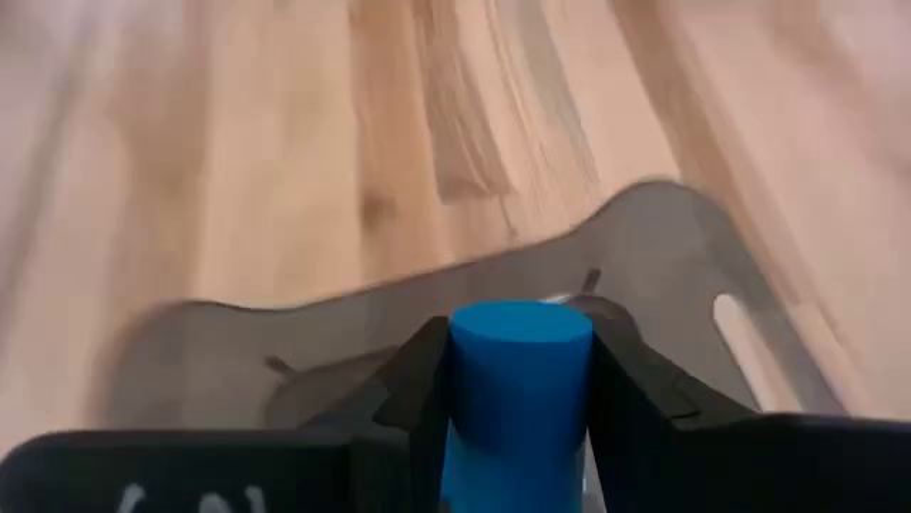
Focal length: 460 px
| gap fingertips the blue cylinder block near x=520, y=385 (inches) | 0.9 |
